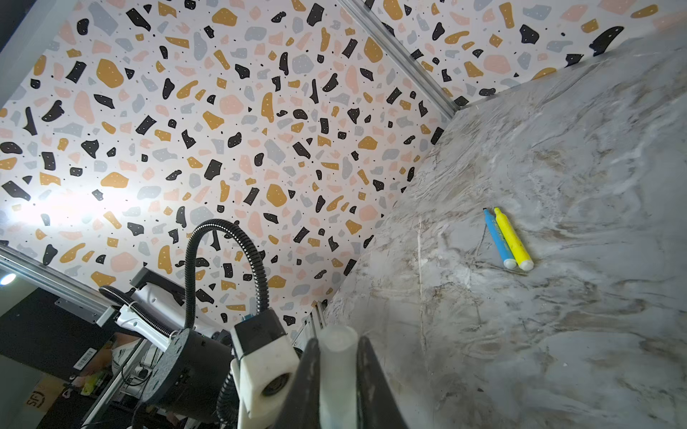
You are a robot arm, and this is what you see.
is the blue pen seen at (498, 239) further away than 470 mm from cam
no
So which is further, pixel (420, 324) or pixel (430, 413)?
pixel (420, 324)
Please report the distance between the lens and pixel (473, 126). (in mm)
611 mm
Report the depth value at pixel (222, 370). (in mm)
216 mm
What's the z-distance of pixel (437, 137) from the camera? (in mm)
806 mm
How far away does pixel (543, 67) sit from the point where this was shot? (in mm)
515 mm
